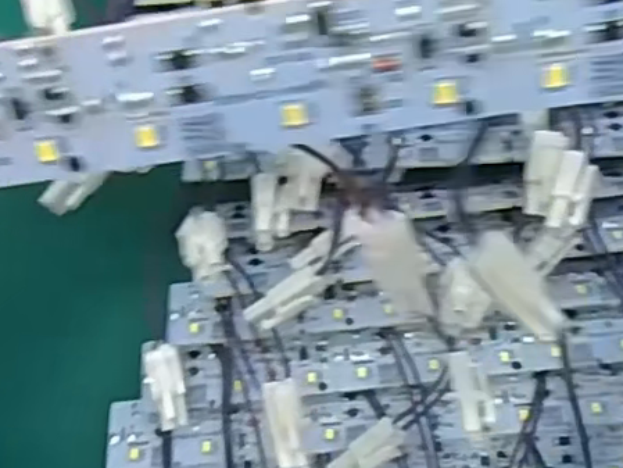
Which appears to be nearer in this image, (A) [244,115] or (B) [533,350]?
(A) [244,115]

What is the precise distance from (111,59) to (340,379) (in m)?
0.175

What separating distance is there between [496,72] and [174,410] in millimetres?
177

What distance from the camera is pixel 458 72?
12.5 cm

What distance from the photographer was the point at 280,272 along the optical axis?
27.8cm

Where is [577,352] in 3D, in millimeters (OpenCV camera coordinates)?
(89, 39, 277)

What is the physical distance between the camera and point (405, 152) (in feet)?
0.903

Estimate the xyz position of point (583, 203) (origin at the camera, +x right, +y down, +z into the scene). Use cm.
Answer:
(7.8, -0.9, 23.6)

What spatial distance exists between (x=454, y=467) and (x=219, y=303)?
9.6 centimetres

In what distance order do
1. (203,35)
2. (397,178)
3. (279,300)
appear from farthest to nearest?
(397,178) > (279,300) > (203,35)

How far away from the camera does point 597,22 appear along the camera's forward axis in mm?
119

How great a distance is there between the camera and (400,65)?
0.124 metres

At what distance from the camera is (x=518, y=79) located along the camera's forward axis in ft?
0.409

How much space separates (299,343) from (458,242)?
0.064 m

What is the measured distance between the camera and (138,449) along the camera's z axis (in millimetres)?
280

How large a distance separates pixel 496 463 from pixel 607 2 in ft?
0.655

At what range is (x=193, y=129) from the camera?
0.433ft

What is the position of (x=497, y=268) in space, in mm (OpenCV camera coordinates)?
(39, 7, 174)

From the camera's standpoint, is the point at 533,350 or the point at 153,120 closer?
the point at 153,120

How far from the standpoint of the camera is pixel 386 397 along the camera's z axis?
28.4cm

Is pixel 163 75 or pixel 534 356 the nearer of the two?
pixel 163 75

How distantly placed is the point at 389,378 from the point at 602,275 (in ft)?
0.261

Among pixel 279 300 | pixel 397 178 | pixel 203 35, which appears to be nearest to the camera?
pixel 203 35
